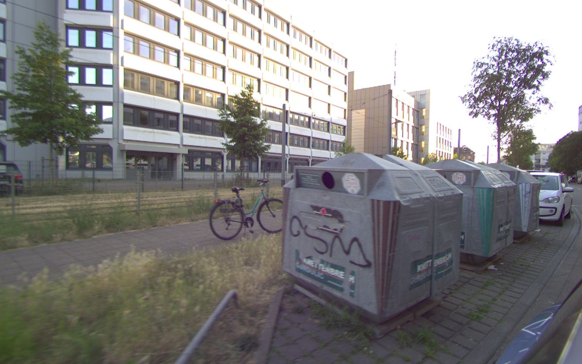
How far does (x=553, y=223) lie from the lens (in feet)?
28.7

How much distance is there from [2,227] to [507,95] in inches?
600

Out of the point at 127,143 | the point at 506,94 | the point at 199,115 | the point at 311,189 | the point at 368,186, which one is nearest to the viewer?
the point at 368,186

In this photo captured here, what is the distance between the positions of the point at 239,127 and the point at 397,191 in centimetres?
2441

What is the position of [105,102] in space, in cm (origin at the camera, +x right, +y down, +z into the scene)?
(-1657, -684, 2695)

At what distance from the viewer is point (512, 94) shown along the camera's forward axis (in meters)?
13.5

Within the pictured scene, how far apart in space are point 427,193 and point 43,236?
651 centimetres

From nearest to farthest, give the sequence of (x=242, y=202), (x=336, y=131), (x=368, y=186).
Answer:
(x=368, y=186), (x=242, y=202), (x=336, y=131)

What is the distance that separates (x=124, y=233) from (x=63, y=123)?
1236 centimetres

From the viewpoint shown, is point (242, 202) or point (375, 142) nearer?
point (242, 202)

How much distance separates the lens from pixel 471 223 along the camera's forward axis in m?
4.56

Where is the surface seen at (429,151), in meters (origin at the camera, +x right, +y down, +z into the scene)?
(34.01, -7.13, 75.26)

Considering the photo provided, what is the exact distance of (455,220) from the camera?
4693 mm

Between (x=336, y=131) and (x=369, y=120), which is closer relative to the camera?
(x=336, y=131)

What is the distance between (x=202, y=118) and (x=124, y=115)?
7.87 meters

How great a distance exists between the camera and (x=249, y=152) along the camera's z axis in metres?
24.9

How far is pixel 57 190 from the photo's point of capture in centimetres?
1487

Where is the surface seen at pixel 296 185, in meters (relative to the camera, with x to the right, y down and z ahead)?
(0.07, 0.04, 3.43)

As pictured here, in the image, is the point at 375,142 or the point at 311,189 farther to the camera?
the point at 375,142

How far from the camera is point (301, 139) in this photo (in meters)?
49.9

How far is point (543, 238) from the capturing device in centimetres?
683

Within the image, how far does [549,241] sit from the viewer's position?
6.47m

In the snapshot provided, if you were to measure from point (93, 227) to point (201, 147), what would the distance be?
2877 centimetres
